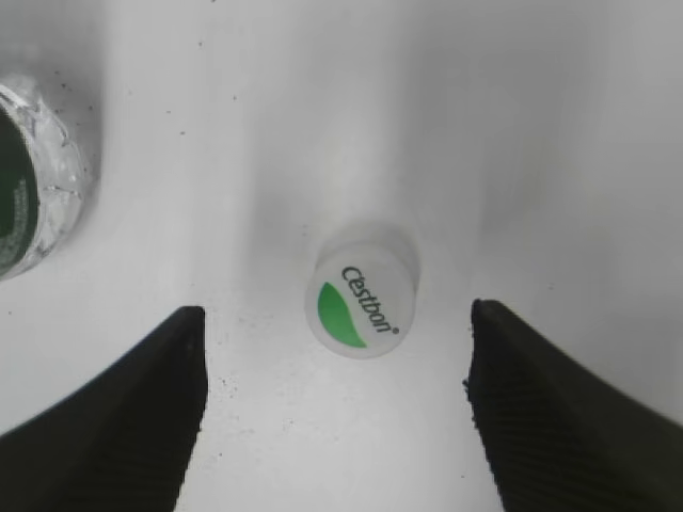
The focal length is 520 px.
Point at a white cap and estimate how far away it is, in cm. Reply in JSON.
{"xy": [361, 290], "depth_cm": 14.3}
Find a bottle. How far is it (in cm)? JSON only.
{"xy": [44, 168], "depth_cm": 13.7}
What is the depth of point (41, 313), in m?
0.172
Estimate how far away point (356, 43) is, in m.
0.145
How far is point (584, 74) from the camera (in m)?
0.139
